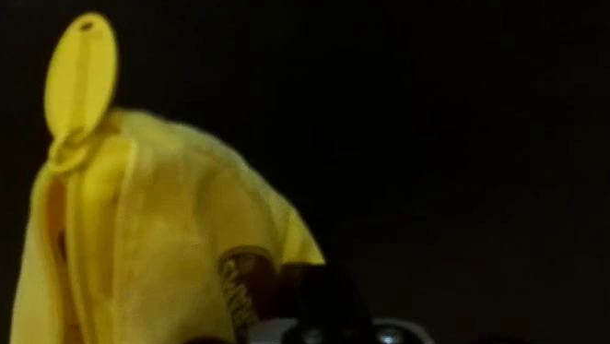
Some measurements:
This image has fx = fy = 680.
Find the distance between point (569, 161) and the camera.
That's 7.0 inches.

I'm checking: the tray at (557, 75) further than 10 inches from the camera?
No tray in view, so I can't say.

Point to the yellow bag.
(172, 231)

